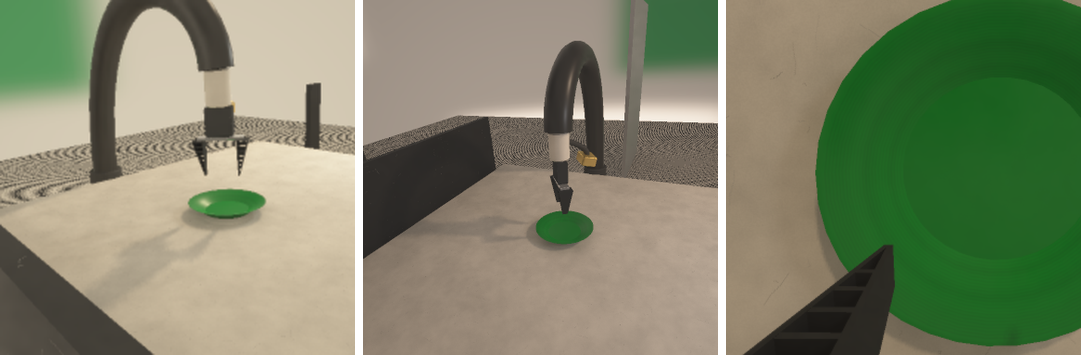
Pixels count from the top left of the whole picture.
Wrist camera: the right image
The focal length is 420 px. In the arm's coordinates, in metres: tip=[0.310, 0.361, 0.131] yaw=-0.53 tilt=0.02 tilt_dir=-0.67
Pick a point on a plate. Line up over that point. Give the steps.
Plate: at (1002, 166)
Going straight down, the gripper lands at: (987, 179)
Error right in the picture ~ 0.007 m
Error up in the picture ~ 0.006 m
Picture right, in the arm's axes = (cos(yaw), sin(yaw)) = (cos(-0.53), sin(-0.53)) = (0.863, -0.506)
Picture up, in the arm's axes = (-sin(yaw), cos(yaw)) = (0.506, 0.863)
Move = error right * picture right + error up * picture up = 0.007 * (0.863, -0.506) + 0.006 * (0.506, 0.863) = (0.009, 0.002) m
New position = tip + move = (0.310, 0.361) + (0.009, 0.002) = (0.319, 0.363) m
Length of the move = sqrt(0.009**2 + 0.002**2) = 0.009 m
Lined up before moving (within 0.02 m)? 0.009 < 0.02, so yes
